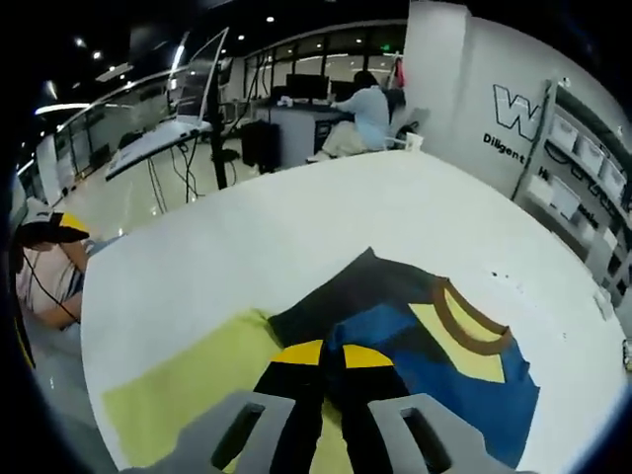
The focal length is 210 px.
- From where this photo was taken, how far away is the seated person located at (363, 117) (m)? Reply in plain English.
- Along the camera's viewing axis, the seated person located at (363, 117) is 1.617 m out.
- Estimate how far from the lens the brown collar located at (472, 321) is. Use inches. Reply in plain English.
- The brown collar located at (472, 321) sits 8.0 in from the camera.
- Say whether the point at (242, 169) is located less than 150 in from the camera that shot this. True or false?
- True.
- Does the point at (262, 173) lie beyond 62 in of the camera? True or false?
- True.
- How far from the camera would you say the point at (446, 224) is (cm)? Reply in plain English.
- The depth of the point at (446, 224) is 36.4 cm.
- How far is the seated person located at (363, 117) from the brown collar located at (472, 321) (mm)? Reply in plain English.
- From the seated person located at (363, 117) to the brown collar located at (472, 321) it is 1908 mm.
